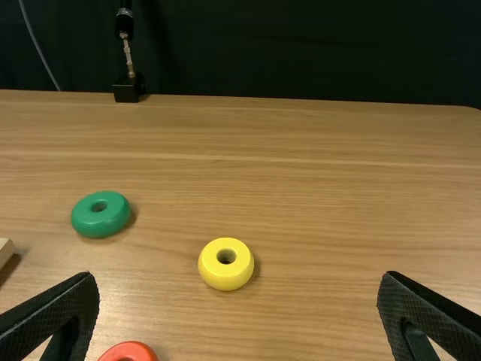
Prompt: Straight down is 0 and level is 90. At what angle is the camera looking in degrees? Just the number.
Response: 53

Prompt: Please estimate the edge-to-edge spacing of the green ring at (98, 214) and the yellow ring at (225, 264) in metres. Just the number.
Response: 0.094

